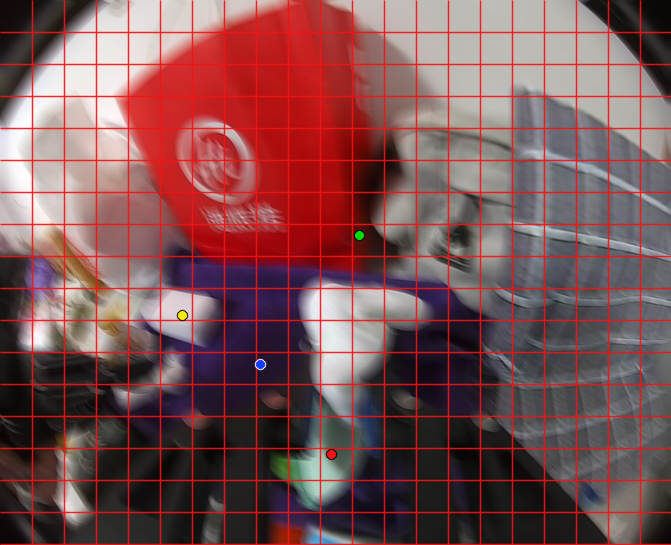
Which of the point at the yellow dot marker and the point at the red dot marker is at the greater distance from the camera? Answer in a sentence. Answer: The more distant is the point at the yellow dot marker.
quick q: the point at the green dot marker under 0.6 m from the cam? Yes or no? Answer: Yes.
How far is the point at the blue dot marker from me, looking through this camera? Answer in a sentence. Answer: Its depth is about 0.230 m.
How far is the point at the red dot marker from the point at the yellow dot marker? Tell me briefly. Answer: About 0.226 m.
